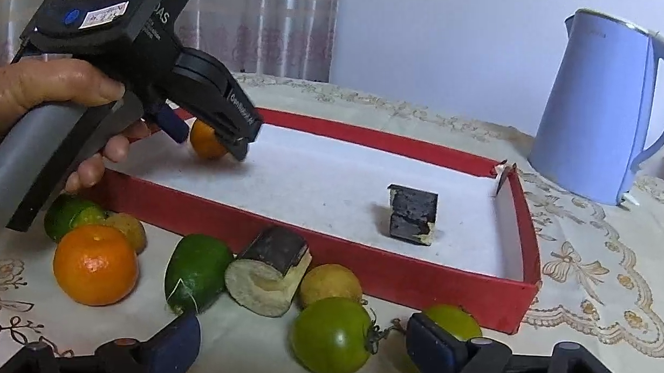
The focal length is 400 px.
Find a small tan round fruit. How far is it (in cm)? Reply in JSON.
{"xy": [327, 281], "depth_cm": 18.8}
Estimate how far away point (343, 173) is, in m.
0.352
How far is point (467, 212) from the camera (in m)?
0.314
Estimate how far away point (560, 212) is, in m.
0.349
